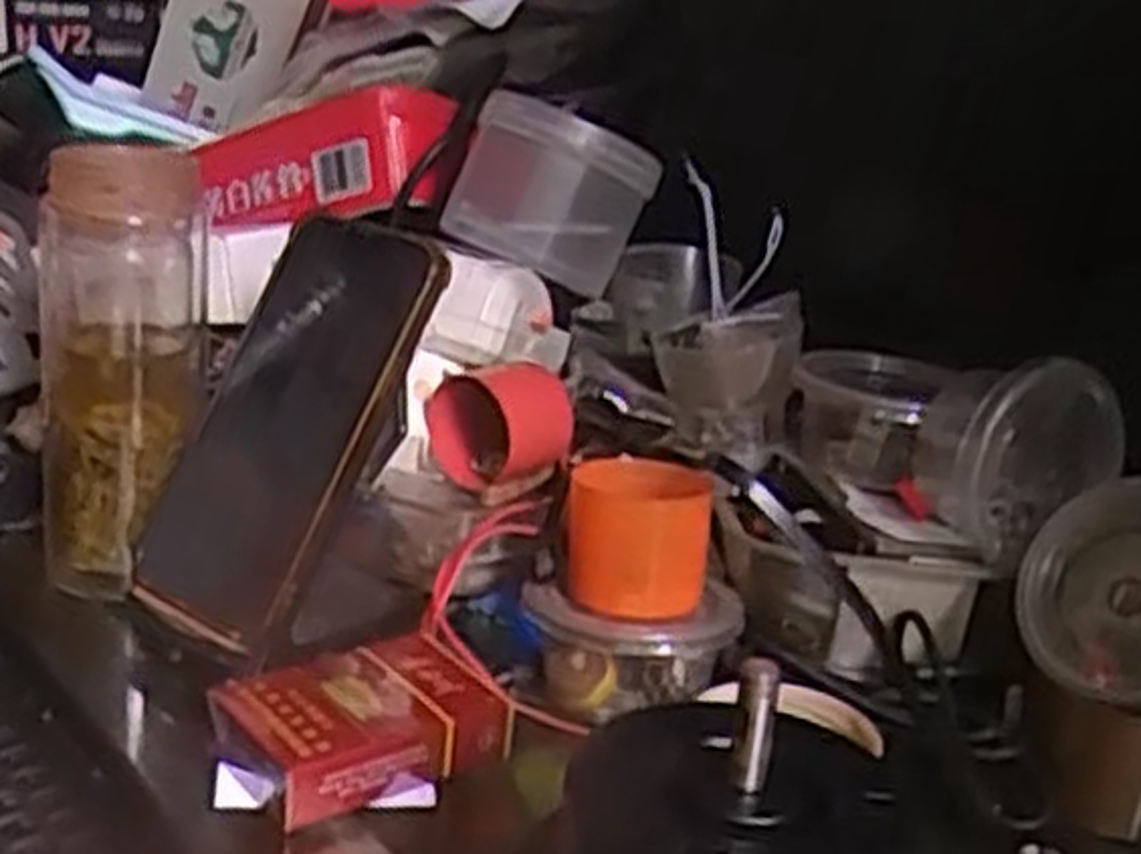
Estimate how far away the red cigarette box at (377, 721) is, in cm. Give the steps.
Edge pixels: (239, 764), (487, 683)
True size ≈ 8.7 cm
Size in the image = √((487 − 239)² + (764 − 683)²) = 261 px
Focal length ≈ 1480 px
Distance from the camera = focal length × true size ÷ size in the image = 1480 × 8.7 ÷ 261 = 49.3 cm
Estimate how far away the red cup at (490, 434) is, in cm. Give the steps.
Edge pixels: (425, 425), (574, 425)
True size ≈ 5.8 cm
Size in the image = 574 − 425 = 149 px
Distance from the camera = focal length × true size ÷ size in the image = 1480 × 5.8 ÷ 149 = 57.6 cm
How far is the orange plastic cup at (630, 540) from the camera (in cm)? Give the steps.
Edge pixels: (638, 458), (638, 621)
True size ≈ 5.9 cm
Size in the image = 621 − 458 = 163 px
Distance from the camera = focal length × true size ÷ size in the image = 1480 × 5.9 ÷ 163 = 53.6 cm
